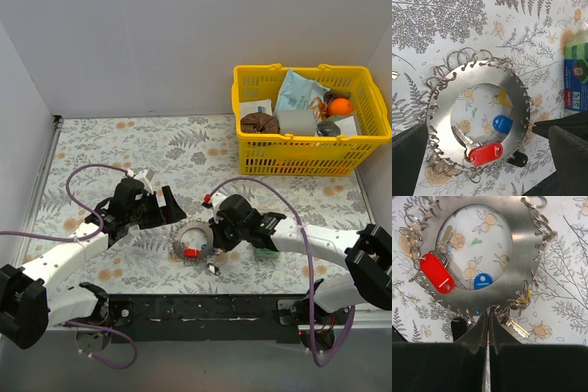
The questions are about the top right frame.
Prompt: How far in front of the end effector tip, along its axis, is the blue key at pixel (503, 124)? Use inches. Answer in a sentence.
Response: Projected onto the approach axis, the distance from the fingertips to the blue key at pixel (503, 124) comes to 3.3 in.

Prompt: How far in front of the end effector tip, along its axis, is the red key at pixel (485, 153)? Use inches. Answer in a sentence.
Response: Projected onto the approach axis, the distance from the fingertips to the red key at pixel (485, 153) comes to 1.6 in.

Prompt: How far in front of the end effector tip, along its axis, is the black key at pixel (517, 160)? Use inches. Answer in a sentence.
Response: Projected onto the approach axis, the distance from the fingertips to the black key at pixel (517, 160) comes to 2.3 in.

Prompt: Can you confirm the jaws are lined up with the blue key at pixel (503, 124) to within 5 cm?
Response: No

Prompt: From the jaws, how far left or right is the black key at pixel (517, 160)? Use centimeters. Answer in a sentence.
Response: Centering the tool tip on the black key at pixel (517, 160) calls for a sideways translation of 4.4 cm right.

